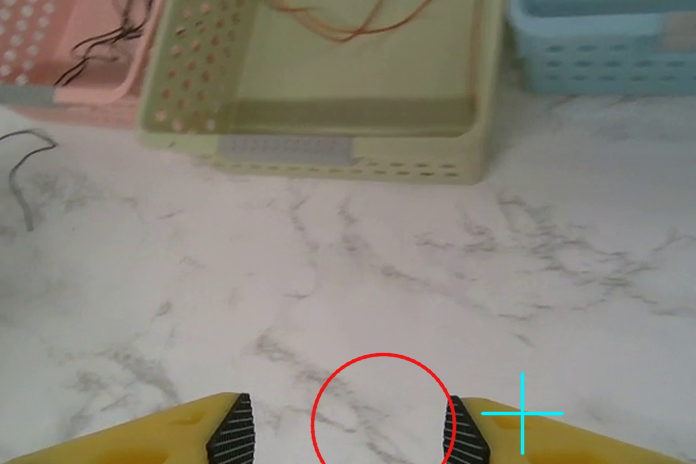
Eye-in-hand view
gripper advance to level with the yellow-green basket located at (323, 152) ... 17.7 centimeters
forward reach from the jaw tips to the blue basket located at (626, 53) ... 18.8 centimeters
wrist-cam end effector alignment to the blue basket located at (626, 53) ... Right 13.5 centimeters; up 4.4 centimeters
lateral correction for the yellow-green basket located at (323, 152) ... Left
